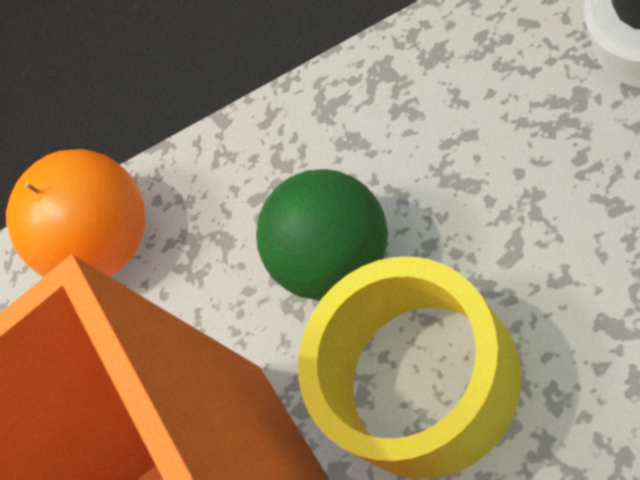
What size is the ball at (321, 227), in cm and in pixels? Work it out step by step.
Real size ≈ 6.3 cm
Edge pixels: (264, 265), (372, 194)
Size in the image = √((372 − 264)² + (265 − 194)²) = 129 px
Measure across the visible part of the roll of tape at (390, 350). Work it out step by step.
Real size ≈ 10.5 cm
Edge pixels: (337, 283), (478, 459)
Size in the image = √((478 − 337)² + (459 − 283)²) = 226 px
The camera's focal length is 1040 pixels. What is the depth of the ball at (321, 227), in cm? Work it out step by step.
Distance = focal length × real size ÷ size in the image = 1040 × 6.3 ÷ 129 = 50.8 cm
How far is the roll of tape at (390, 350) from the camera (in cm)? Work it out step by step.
Distance = focal length × real size ÷ size in the image = 1040 × 10.5 ÷ 226 = 48.3 cm
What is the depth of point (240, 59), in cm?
144.2
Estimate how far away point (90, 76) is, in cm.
154.2
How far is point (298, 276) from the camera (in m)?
0.504
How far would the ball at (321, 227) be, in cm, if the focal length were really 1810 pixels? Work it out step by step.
Distance = focal length × real size ÷ size in the image = 1810 × 6.3 ÷ 129 = 88.4 cm
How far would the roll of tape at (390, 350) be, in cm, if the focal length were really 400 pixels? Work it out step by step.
Distance = focal length × real size ÷ size in the image = 400 × 10.5 ÷ 226 = 18.6 cm
